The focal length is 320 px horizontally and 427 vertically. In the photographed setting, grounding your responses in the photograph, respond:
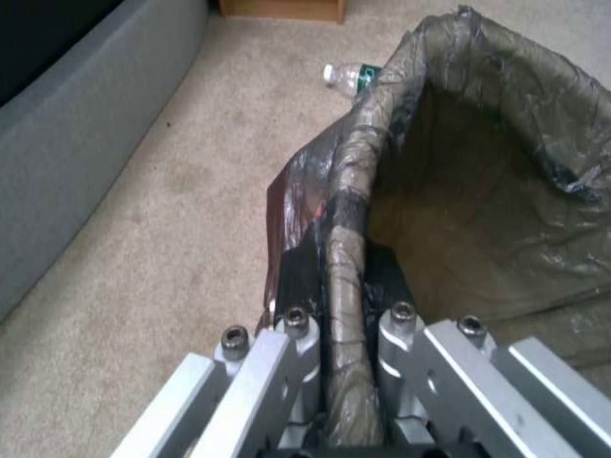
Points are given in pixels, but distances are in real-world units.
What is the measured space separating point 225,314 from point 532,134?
40.6 cm

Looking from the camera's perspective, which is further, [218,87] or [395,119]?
[218,87]

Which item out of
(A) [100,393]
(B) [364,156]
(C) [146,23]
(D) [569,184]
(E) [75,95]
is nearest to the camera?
(B) [364,156]

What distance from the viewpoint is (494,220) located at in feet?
0.676

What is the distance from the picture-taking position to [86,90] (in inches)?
20.95

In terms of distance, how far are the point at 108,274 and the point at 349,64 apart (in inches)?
24.12

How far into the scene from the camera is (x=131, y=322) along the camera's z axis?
18.24 inches

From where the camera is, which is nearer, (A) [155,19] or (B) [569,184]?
(B) [569,184]

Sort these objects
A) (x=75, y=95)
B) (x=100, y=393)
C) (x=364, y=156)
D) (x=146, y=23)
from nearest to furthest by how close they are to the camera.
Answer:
(x=364, y=156) < (x=100, y=393) < (x=75, y=95) < (x=146, y=23)

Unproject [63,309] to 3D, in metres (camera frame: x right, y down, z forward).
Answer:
(-0.362, 0.091, 0.475)

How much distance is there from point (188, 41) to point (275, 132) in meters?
0.331

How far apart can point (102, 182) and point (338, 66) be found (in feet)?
1.820

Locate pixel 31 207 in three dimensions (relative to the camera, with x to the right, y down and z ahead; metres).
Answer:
(-0.406, -0.024, 0.471)

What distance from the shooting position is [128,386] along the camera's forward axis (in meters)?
0.417

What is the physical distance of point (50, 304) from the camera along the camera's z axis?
1.569 feet

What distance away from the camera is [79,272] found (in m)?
0.510

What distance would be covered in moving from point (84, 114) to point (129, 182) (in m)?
0.118

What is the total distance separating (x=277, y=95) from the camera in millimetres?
766

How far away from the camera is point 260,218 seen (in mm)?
574

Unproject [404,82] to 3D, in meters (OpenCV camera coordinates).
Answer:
(0.048, -0.054, 0.155)

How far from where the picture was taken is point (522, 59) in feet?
0.526

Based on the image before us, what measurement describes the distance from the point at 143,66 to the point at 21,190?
0.984ft

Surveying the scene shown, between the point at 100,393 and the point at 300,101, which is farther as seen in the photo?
the point at 300,101
